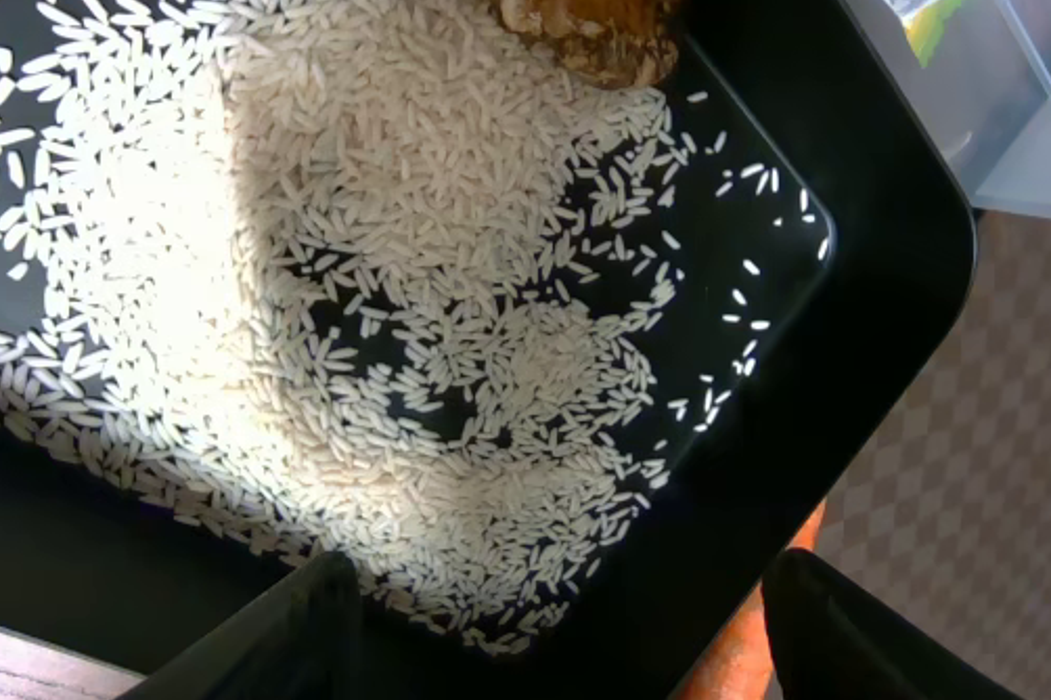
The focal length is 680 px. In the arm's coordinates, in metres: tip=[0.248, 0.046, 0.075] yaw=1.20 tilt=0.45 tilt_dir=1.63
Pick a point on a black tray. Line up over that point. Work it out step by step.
Black tray: at (26, 550)
Spot straight below the gripper: (424, 396)
Offset right in the image ≈ -0.078 m
Offset up in the image ≈ -0.011 m
Image right, in the arm's axes = (cos(yaw), sin(yaw)) = (cos(1.20), sin(1.20)) = (0.362, 0.932)
Image up, in the arm's axes = (-sin(yaw), cos(yaw)) = (-0.932, 0.362)
Move = offset right × image right + offset up × image up = -0.078 × (0.362, 0.932) + (-0.011) × (-0.932, 0.362) = (-0.018, -0.077) m
Goal = tip + move = (0.248, 0.046) + (-0.018, -0.077) = (0.230, -0.031) m
Length of the move = √((-0.018)² + (-0.077)²) = 0.079 m
Lined up before moving (within 0.02 m)? 0.079 ≥ 0.02, so no
